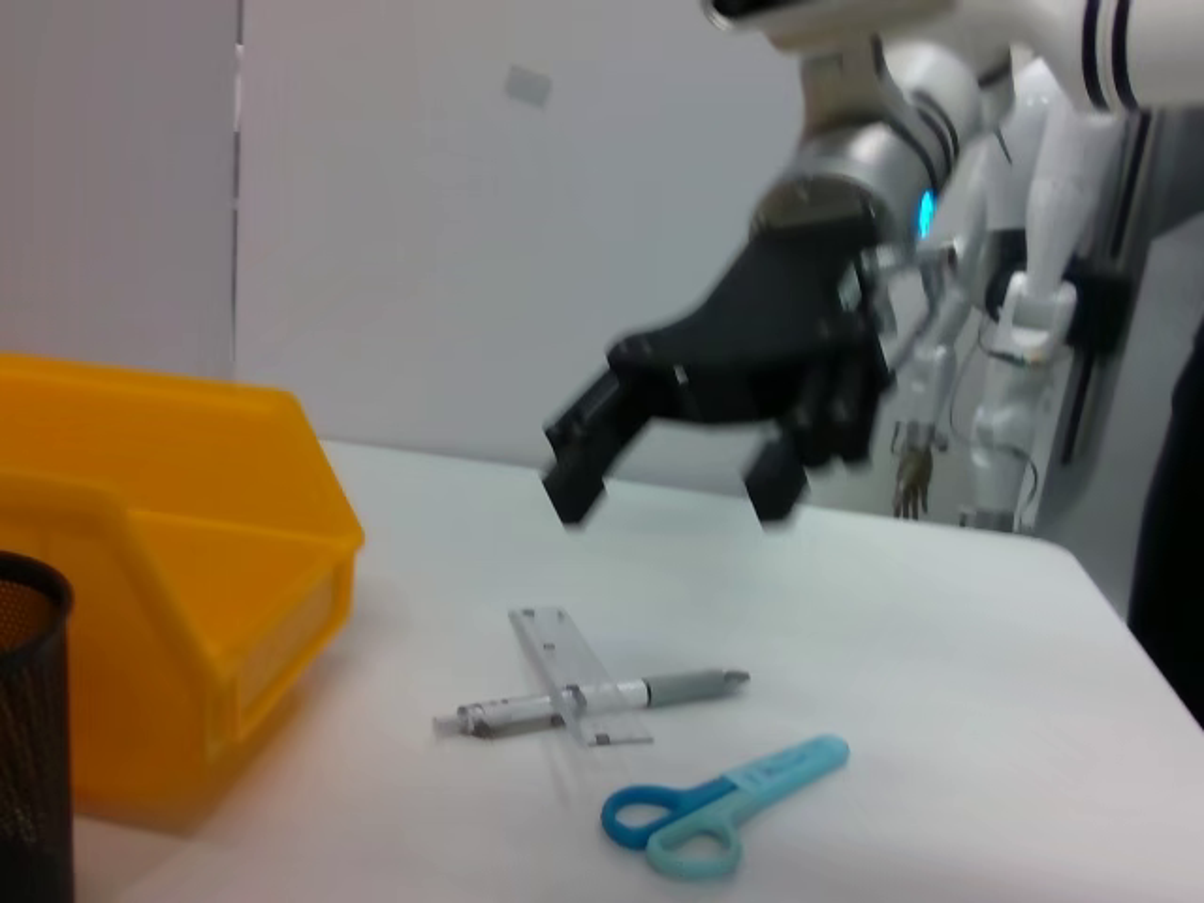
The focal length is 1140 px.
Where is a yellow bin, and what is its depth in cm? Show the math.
Pixel: (190, 508)
Endpoints: (181, 379), (181, 804)
Apparent size = 804 - 379 = 425 px
Physical size ≈ 17.4 cm
Depth = focal length × physical size / apparent size = 1140 × 17.4 / 425 = 46.7 cm
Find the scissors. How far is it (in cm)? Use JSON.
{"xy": [712, 809], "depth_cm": 41.8}
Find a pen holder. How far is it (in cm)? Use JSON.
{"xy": [34, 597], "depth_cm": 33.2}
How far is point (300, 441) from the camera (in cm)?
48.0
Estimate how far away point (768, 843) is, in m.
0.411
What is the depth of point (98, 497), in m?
0.351
